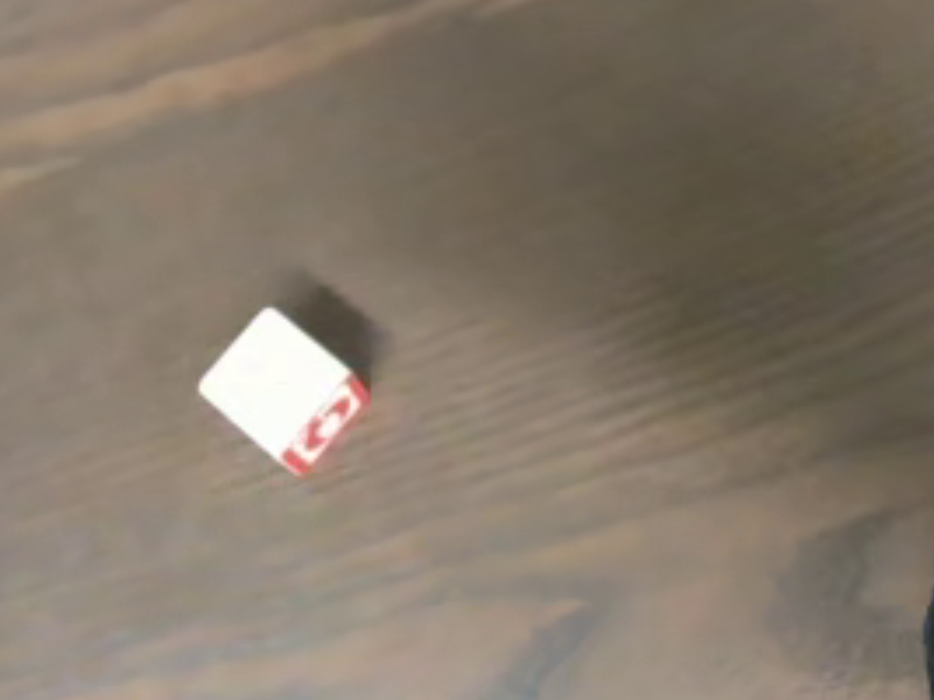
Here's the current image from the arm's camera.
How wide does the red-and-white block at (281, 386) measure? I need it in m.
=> 0.038
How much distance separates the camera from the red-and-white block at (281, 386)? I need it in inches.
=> 11.8
